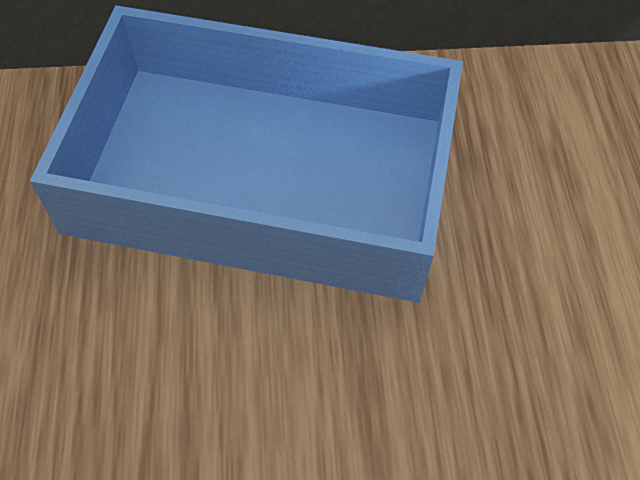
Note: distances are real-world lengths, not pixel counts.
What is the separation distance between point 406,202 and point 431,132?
32 millimetres

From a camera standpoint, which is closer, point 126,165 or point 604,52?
point 126,165

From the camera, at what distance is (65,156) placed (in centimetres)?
23.7

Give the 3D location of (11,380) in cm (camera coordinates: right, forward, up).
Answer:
(-9.2, 22.6, -4.2)

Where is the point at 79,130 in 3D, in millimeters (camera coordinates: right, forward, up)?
(-77, 244, 35)

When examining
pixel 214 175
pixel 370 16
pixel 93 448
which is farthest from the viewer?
pixel 370 16

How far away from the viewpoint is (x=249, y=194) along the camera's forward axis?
0.843 ft

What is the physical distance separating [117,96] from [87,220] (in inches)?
2.13

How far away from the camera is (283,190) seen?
25.8 cm

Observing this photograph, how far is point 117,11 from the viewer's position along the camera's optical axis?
0.261 m

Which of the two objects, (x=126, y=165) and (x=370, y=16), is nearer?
(x=126, y=165)

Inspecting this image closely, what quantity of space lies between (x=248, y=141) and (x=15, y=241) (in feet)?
0.279

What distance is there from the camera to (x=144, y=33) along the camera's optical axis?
0.874 feet

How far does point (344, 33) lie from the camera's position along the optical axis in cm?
41.0

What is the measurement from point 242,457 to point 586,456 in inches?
3.86

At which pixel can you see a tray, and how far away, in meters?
(256,151), 0.266 meters

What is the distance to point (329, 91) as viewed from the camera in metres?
0.272

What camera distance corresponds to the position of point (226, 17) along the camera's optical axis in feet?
1.293
